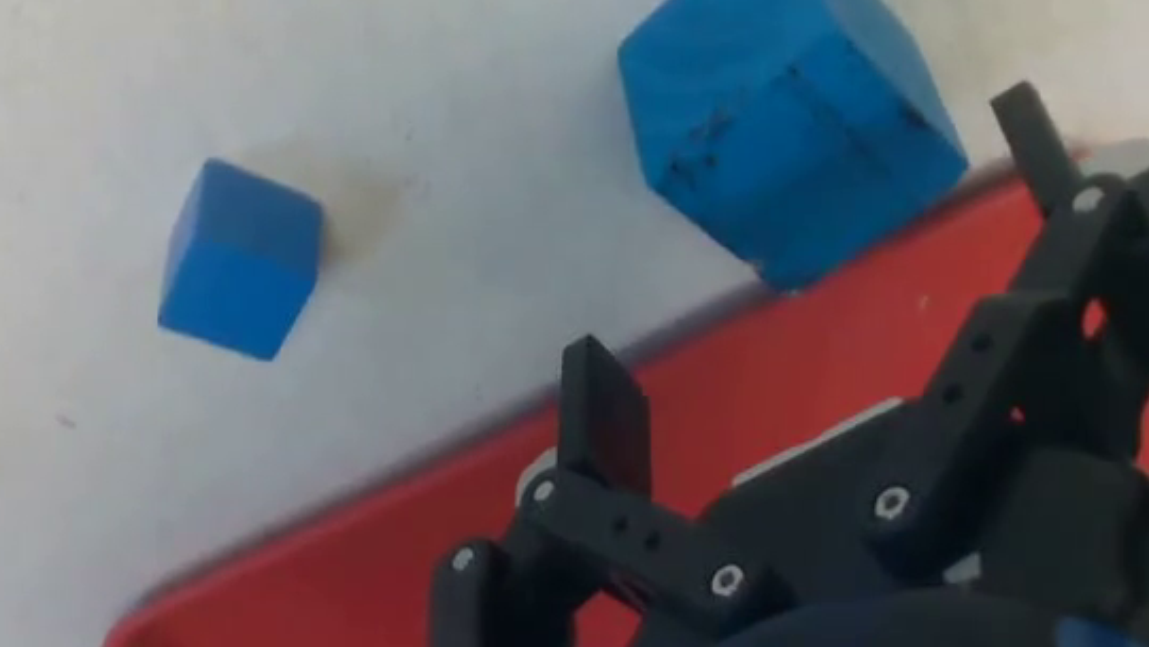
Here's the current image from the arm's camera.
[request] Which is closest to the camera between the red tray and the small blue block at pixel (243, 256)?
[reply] the small blue block
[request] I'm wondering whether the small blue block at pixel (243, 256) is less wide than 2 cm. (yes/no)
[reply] no
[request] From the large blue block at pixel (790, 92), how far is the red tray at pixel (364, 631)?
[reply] roughly 27.0 cm
